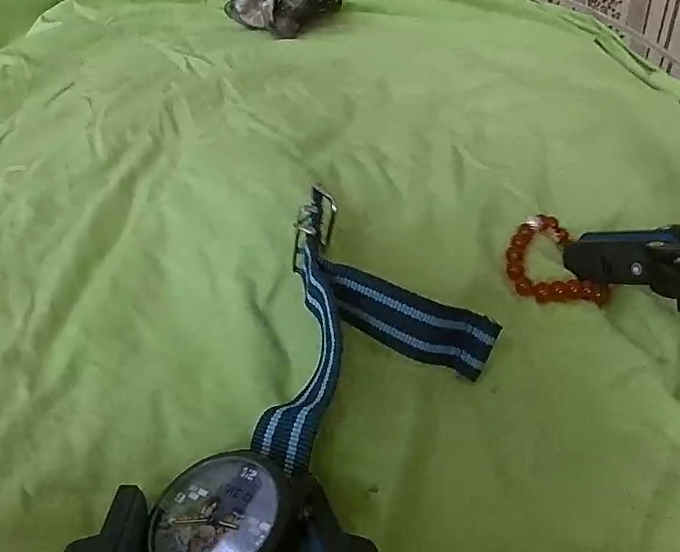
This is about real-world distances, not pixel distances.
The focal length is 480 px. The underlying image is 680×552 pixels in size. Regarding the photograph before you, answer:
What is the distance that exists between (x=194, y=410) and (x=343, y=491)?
0.156 ft

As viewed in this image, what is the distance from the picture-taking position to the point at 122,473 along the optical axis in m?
0.110

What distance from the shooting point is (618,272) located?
18.3 cm

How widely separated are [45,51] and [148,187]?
245mm

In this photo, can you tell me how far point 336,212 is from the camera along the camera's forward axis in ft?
0.650

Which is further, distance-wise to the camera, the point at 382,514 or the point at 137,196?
the point at 137,196

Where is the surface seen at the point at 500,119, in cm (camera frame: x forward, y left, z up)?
(29.9, -11.0, 10.6)

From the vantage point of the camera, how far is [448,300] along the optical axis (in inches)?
6.83

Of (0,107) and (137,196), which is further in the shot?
(0,107)

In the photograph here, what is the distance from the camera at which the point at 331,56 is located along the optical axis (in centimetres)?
35.0

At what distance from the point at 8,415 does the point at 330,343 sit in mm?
100

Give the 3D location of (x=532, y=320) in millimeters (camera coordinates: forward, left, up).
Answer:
(172, -73, -13)

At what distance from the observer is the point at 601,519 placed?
11.5 centimetres

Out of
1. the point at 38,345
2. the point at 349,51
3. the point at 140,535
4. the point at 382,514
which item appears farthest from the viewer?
the point at 349,51

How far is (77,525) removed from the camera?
0.317ft

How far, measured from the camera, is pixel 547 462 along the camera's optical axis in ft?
0.424

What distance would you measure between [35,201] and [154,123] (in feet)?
0.270

